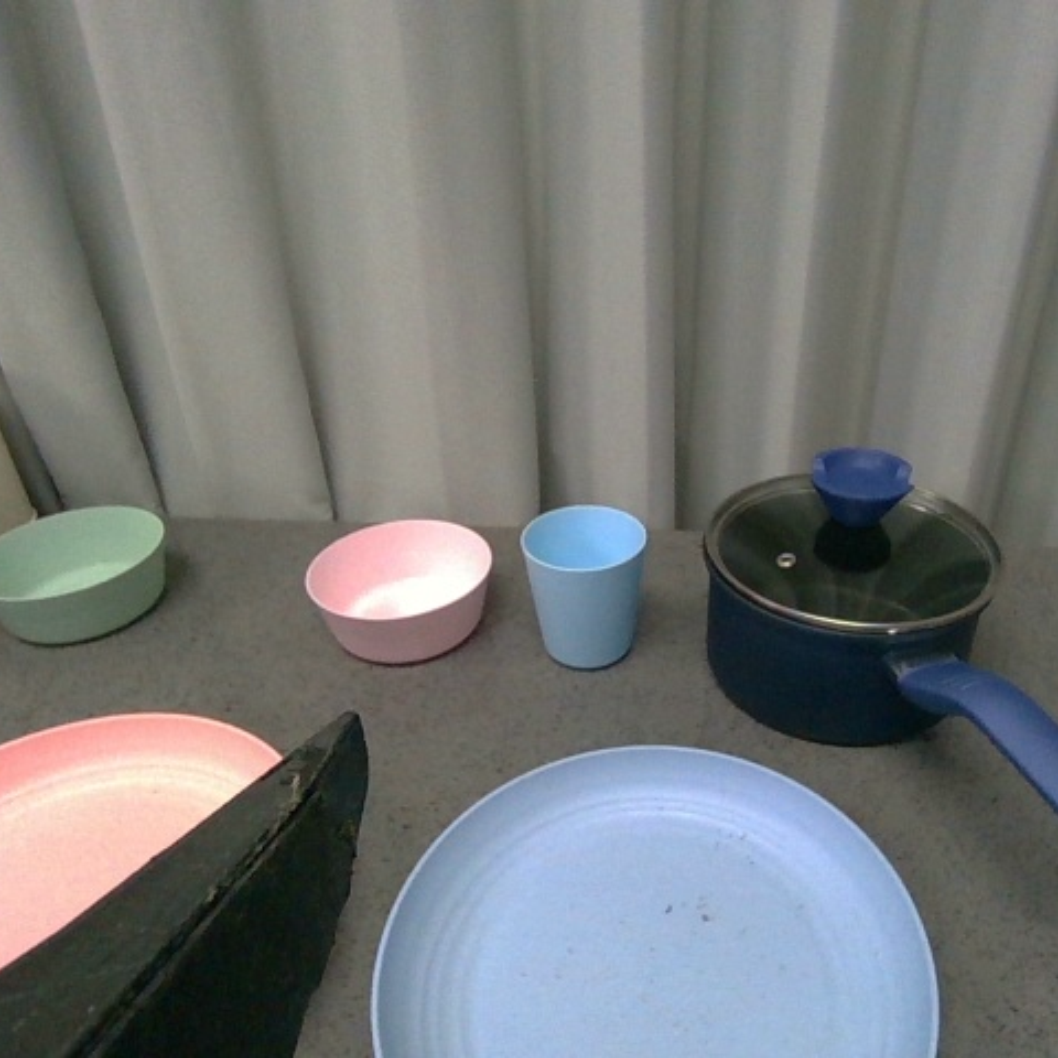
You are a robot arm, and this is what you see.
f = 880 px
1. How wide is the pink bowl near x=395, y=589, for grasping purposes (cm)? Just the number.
11.4
